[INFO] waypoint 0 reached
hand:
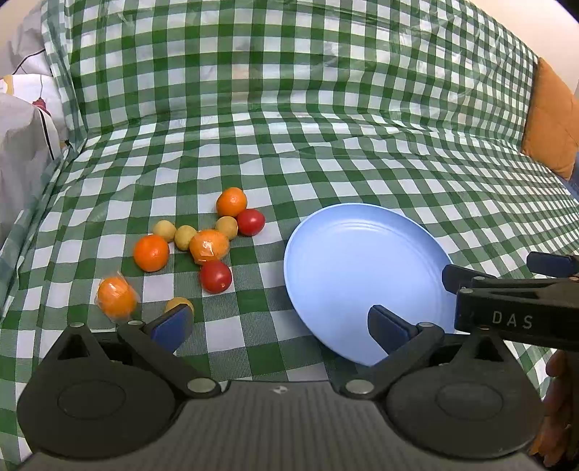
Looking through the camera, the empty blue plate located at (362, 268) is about 0.286 m away.
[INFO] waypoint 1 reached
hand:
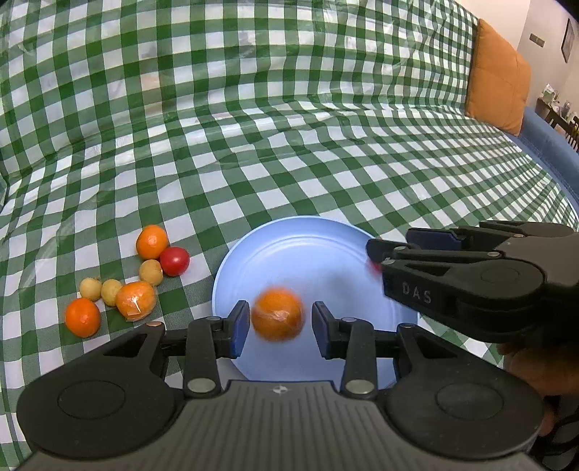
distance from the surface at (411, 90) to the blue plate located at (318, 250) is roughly 0.640 m
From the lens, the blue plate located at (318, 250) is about 0.298 m away.
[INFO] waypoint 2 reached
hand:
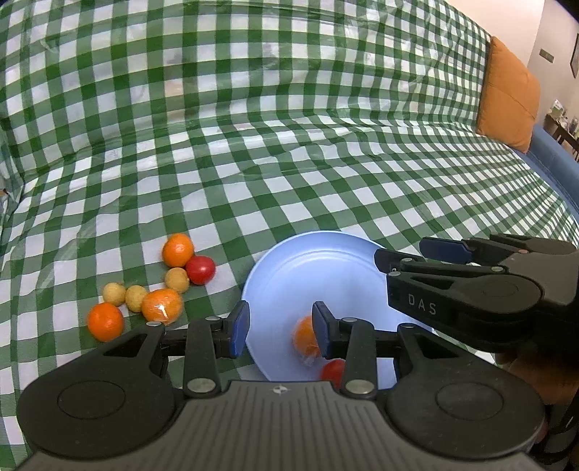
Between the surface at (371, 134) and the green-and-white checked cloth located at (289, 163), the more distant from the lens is the surface at (371, 134).
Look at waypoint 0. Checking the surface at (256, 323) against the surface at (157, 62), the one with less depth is the surface at (256, 323).
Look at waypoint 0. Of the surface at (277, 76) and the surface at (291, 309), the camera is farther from the surface at (277, 76).
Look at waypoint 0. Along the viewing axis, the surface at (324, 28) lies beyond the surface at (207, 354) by 0.206 m.
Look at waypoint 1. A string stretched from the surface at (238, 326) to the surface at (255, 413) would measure 0.060 m.
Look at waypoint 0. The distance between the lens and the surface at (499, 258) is 0.322 m.
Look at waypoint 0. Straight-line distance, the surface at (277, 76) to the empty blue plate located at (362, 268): 0.410 m.
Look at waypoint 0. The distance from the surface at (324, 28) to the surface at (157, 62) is 0.336 m.
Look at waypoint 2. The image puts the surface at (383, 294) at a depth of 0.289 m.
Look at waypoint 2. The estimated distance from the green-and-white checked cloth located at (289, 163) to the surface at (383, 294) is 0.250 m.
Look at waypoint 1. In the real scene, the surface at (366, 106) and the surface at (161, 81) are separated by 0.466 m, point to point.
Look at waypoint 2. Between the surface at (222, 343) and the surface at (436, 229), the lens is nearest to the surface at (222, 343).
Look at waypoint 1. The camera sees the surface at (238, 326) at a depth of 0.110 m.
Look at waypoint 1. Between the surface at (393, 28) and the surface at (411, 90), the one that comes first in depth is the surface at (393, 28).
